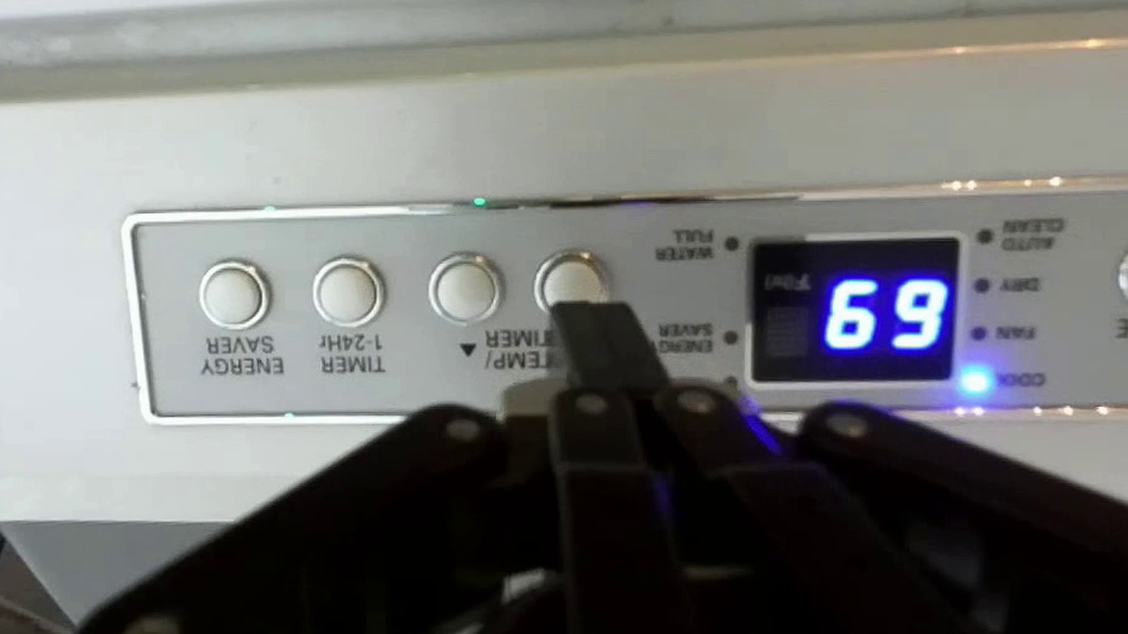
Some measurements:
If you guide a person facing the camera toward the white button located at [233, 294] by clock directions, with 12 straight ahead, is it closer to 3 o'clock or 9 o'clock?
3 o'clock
Would the display take up more room on the table than the small button located at [467, 291]?
yes
Which way does the blue light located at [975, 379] slide in the picture if it's pulled toward the small button located at [467, 291], right or left?
left
Is it a mistake to think the small button located at [467, 291] is smaller in real life than the display?
no
If the arm slides the white button located at [233, 294] to the right in the image, does that move it away from or toward the small button located at [467, 291]?
toward
If you ran np.flipud on the photo, which side would the blue light appear on, left or right?
right
